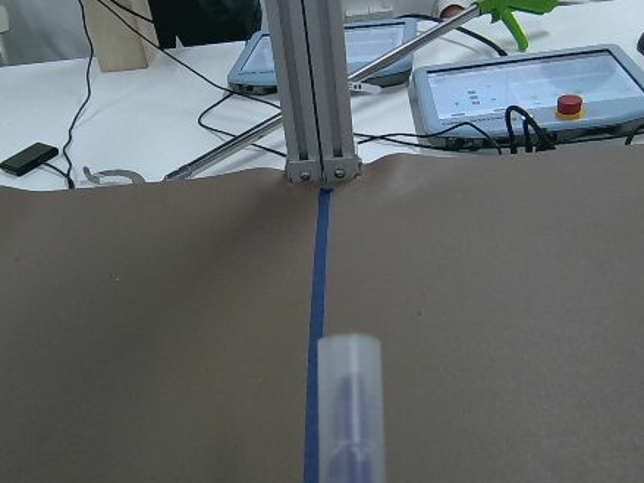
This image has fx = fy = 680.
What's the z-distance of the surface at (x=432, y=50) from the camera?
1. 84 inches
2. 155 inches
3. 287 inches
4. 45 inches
4. 45 inches
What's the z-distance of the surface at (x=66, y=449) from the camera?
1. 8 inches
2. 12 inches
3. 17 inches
3. 17 inches
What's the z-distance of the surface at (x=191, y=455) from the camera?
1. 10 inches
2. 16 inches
2. 16 inches
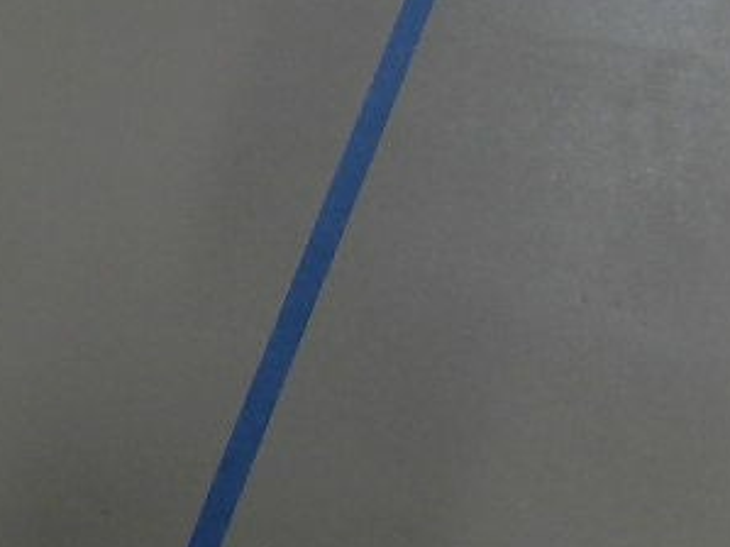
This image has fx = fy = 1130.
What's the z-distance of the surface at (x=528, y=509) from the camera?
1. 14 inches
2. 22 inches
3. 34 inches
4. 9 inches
1. 14 inches
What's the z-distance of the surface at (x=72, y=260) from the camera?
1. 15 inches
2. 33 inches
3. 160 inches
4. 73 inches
1. 15 inches
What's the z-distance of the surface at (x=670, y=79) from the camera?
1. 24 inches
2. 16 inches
2. 16 inches
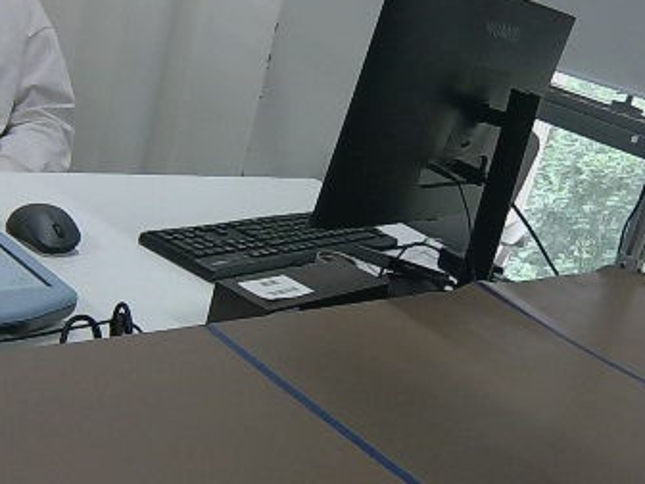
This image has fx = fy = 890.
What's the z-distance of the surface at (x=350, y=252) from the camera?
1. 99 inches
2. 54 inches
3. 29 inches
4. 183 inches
2. 54 inches
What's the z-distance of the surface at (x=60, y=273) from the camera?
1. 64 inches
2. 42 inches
2. 42 inches
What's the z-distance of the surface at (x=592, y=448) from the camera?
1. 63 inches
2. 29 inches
2. 29 inches
